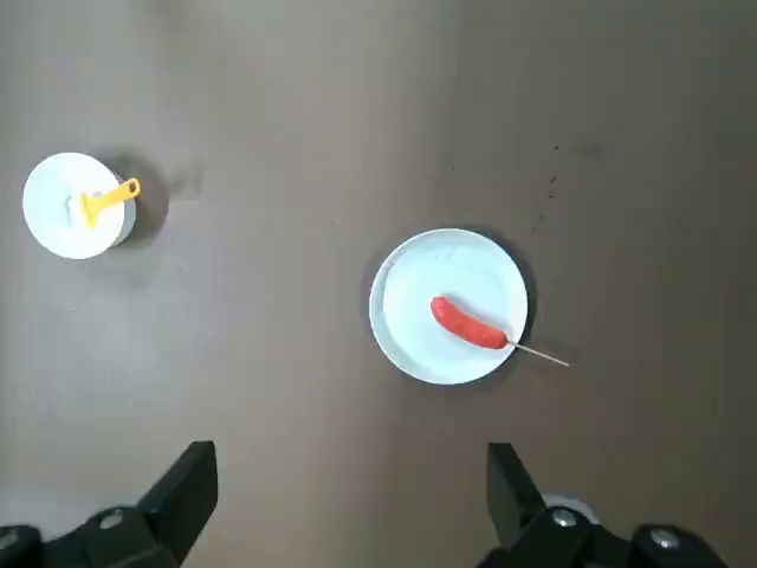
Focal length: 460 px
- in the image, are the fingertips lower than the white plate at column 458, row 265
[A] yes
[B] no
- [A] yes
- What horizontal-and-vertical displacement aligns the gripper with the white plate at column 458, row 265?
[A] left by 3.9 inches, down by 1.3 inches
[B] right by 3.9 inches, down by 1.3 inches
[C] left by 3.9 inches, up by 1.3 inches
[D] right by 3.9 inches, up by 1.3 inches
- [D] right by 3.9 inches, up by 1.3 inches
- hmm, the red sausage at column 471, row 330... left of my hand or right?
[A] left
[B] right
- [B] right
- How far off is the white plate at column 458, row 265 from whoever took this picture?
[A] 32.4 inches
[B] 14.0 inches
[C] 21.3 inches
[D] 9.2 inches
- [C] 21.3 inches
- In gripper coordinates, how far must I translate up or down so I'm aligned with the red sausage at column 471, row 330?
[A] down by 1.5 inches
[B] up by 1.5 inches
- [A] down by 1.5 inches
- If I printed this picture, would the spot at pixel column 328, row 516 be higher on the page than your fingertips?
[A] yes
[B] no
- [B] no
